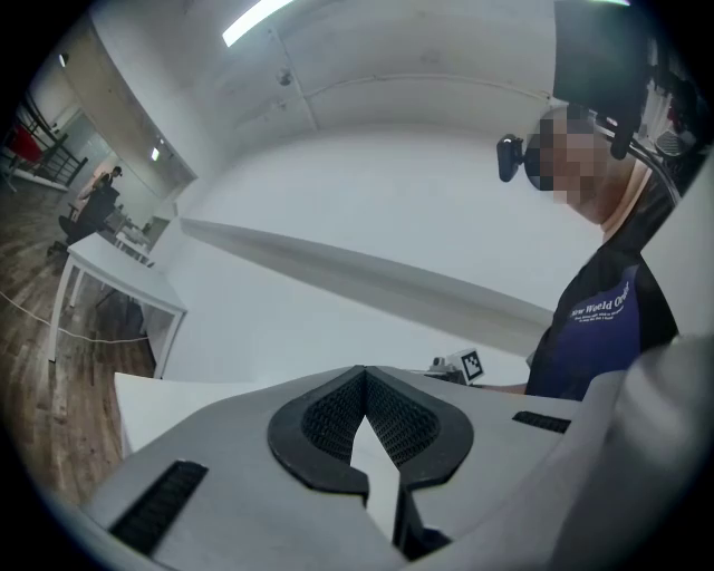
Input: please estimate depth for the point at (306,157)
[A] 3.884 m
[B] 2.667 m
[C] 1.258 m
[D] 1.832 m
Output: [C]
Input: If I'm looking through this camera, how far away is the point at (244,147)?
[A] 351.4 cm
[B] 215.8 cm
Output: [B]
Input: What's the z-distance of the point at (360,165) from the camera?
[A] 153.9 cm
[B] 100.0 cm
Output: [B]
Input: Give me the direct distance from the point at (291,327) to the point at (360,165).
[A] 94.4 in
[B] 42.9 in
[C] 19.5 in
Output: [B]
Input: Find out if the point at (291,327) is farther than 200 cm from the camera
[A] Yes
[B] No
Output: [B]
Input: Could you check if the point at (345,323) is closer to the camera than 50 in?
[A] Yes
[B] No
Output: [A]
